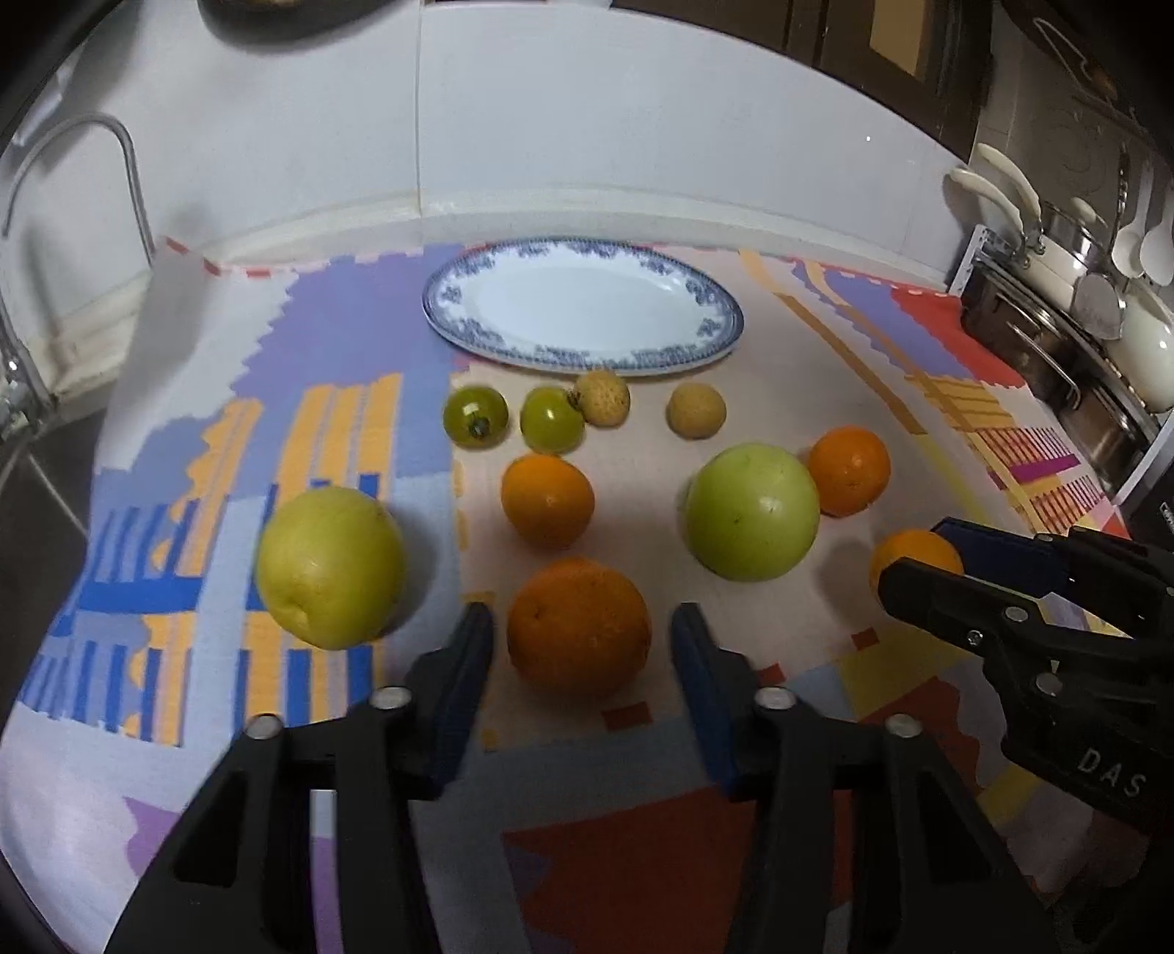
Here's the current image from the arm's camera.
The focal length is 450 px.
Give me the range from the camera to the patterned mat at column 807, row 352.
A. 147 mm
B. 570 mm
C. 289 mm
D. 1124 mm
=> C. 289 mm
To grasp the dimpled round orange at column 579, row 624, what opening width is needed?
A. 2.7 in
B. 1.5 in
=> B. 1.5 in
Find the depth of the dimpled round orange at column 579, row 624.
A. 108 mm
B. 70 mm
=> A. 108 mm
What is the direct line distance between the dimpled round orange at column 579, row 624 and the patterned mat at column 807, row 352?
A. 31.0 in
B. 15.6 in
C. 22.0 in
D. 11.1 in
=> D. 11.1 in
